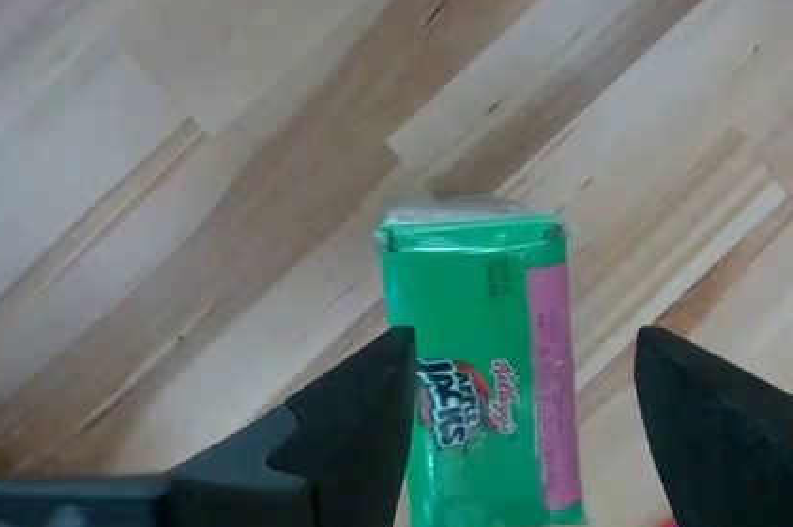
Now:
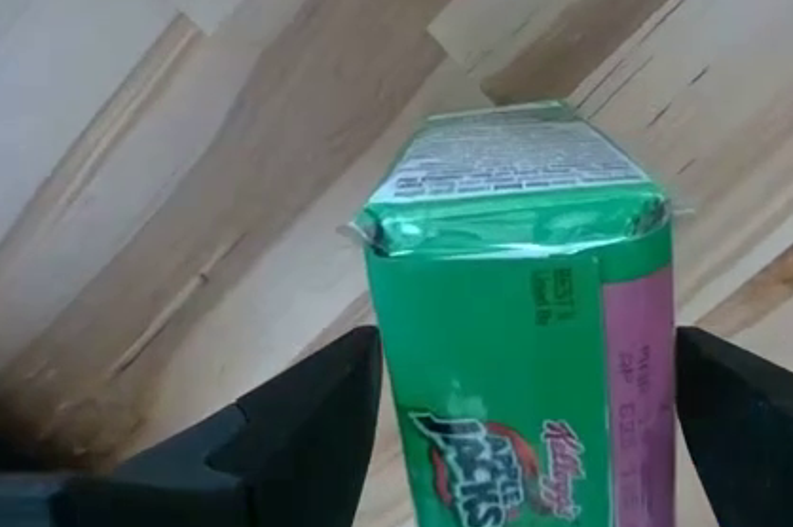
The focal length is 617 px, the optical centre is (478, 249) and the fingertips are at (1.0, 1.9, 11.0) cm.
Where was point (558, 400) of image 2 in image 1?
[501, 346]
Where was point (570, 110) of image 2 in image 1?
[496, 199]
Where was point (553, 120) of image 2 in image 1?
[484, 204]
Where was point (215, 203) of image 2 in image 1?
[199, 274]
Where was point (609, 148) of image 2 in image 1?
[529, 209]
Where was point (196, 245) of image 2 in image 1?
[177, 309]
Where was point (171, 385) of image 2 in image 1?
[135, 442]
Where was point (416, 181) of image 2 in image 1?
[409, 216]
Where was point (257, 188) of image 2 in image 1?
[236, 262]
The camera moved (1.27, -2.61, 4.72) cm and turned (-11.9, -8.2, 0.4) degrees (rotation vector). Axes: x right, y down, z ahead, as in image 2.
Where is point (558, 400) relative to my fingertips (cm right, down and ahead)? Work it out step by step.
Same point in image 1: (501, 346)
Lens distortion: small
With the camera's turn undone = (501, 346) rotated by (11.9, 8.2, -0.4) degrees = (590, 217)
Disparity in y = 217 - 400 = -183 px
Pixels from centre = 217 - 249 = -32 px
Depth = (focal length * move down - pixels from centre * move ahead) / disparity = (617 * (-2.61) - (-32) * 4.72) / (-183) = (-1610.37 - (-151.04)) / (-183) = -1459.33 / (-183) = 8.0 cm
Right of the camera = (x - centre x) * depth / focal length = (558 - 478) * 8.0 / 617 = 1.0 cm
Down from the camera = (y - centre y) * depth / focal length = (400 - 249) * 8.0 / 617 = 2.0 cm
Offset = (right, down, depth) - fingertips = (1.0, 2.0, 8.0) - (1.0, 1.9, 11.0) = (0.0, 0.1, -3.0) cm
Between the fingers? maybe
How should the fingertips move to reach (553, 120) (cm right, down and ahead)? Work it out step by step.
Same point in image 1: (484, 204)
Lens distortion: small
With the camera's turn undone = (484, 204) rotated by (11.9, 8.2, -0.4) degrees = (575, 69)
Disparity in y = 69 - 120 = -51 px
Pixels from centre = 69 - 249 = -180 px
Depth = (focal length * move down - pixels from centre * move ahead) / disparity = (617 * (-2.61) - (-180) * 4.72) / (-51) = (-1610.37 - (-849.6)) / (-51) = -760.77 / (-51) = 14.9 cm
Right of the camera = (x - centre x) * depth / focal length = (553 - 478) * 14.9 / 617 = 1.8 cm
Down from the camera = (y - centre y) * depth / focal length = (120 - 249) * 14.9 / 617 = -3.1 cm
Offset = (right, down, depth) - fingertips = (1.8, -3.1, 14.9) - (1.0, 1.9, 11.0) = (0.8, -5.0, 3.9) cm
Between the fingers? no
